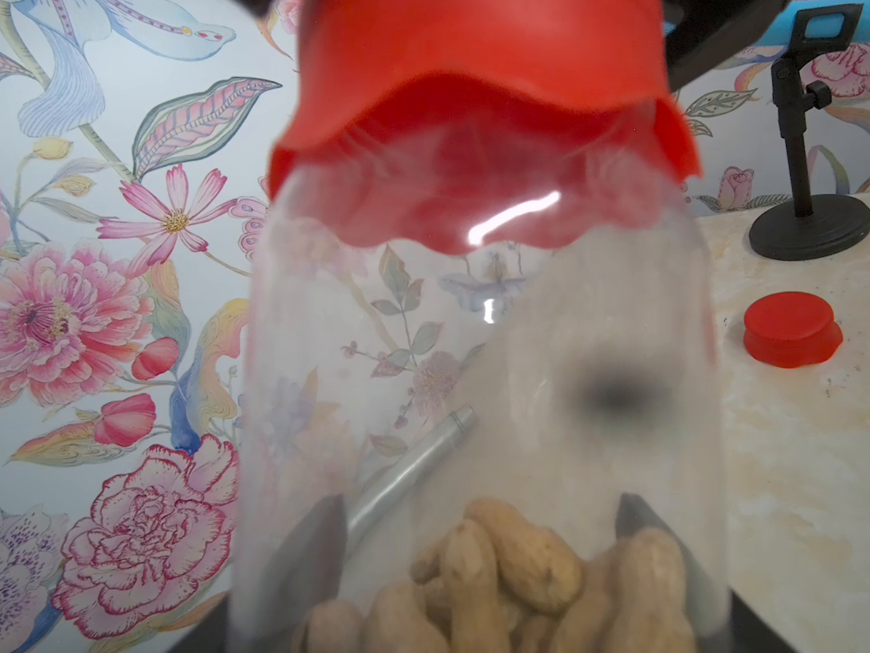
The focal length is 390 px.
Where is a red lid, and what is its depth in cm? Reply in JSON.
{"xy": [794, 335], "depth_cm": 33.7}
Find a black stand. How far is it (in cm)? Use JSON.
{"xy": [810, 228], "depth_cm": 44.3}
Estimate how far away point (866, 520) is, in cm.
24.4
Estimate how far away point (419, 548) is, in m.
0.283
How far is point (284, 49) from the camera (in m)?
0.428
